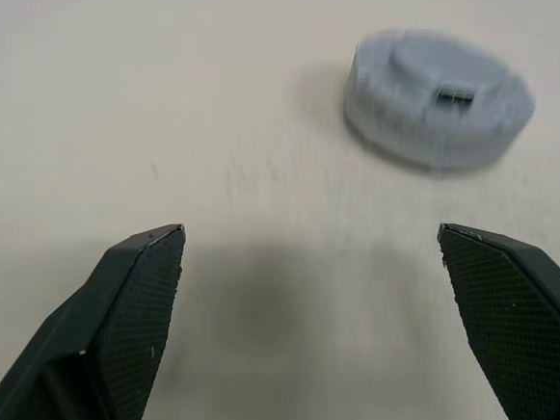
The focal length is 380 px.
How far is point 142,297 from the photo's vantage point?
0.07 meters

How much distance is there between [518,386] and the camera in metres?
0.07

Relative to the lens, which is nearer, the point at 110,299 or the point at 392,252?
the point at 110,299

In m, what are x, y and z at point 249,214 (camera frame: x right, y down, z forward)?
(-0.012, 0.002, 0.143)

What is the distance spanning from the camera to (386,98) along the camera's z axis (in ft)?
0.47

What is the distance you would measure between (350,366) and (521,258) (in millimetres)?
59

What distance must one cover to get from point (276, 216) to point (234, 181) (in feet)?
0.07

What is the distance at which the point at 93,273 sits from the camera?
7.0 centimetres

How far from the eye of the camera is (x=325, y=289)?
12.7cm

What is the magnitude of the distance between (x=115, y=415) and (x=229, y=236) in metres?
0.08

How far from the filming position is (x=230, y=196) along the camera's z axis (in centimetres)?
14.6

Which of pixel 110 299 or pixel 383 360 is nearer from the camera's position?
pixel 110 299

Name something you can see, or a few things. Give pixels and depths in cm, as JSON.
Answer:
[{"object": "lid", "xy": [440, 101], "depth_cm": 14.0}]

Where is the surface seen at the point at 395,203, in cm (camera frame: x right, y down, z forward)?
(4.6, -0.3, 15.3)

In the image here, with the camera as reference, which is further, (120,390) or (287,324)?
(287,324)

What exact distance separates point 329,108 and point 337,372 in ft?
0.40

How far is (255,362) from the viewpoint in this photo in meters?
0.10

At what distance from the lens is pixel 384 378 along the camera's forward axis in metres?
0.11
